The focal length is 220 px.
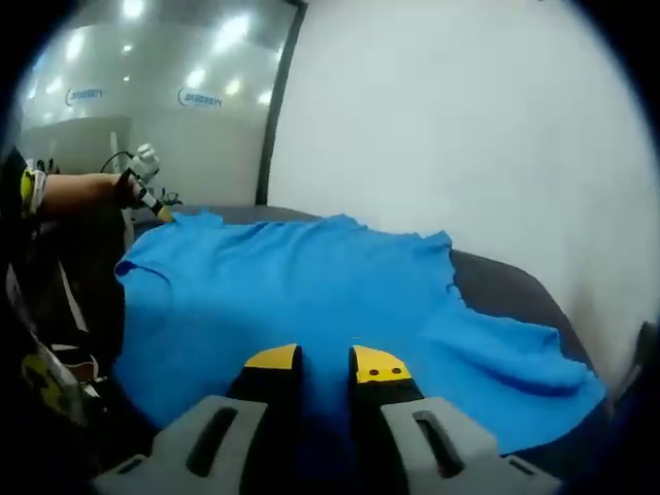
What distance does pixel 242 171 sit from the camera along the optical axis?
1064mm

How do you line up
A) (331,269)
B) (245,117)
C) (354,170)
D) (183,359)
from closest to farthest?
(183,359)
(331,269)
(354,170)
(245,117)

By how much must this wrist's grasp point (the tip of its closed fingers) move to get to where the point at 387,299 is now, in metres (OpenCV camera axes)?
(0.046, -0.004, 0.073)

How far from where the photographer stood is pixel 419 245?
0.43m

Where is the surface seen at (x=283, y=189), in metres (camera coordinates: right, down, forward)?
(-0.231, -0.294, 1.077)

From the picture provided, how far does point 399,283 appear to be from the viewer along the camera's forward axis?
9.41 inches

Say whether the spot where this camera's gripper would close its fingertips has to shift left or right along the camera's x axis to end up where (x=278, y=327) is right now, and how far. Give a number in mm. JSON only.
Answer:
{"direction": "left", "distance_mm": 45}

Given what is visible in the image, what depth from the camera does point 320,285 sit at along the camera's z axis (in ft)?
0.71

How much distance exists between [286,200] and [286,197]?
0.052 feet

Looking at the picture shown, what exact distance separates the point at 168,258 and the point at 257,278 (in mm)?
120

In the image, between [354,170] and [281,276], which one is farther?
[354,170]

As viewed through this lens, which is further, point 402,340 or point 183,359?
point 402,340

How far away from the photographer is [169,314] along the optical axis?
12.3 cm

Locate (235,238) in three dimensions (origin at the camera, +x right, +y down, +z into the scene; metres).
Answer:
(-0.141, -0.012, 0.312)

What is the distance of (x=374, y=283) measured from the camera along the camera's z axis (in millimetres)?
237

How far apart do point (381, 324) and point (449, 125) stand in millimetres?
668

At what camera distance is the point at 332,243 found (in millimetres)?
381

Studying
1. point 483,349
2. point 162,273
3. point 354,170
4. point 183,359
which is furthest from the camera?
point 354,170

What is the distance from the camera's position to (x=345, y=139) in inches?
31.37

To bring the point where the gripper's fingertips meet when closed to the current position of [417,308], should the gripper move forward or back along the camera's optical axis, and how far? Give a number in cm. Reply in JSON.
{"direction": "forward", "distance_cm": 5.5}

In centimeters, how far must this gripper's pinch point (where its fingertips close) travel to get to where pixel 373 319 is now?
4.7

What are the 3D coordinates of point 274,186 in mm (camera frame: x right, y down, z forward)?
(-288, -326, 1121)

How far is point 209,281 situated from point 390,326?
0.538 feet

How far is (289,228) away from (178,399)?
368mm

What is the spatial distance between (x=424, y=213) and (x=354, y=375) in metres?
0.65

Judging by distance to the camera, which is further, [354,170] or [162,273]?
[354,170]

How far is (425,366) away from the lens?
11.2 centimetres
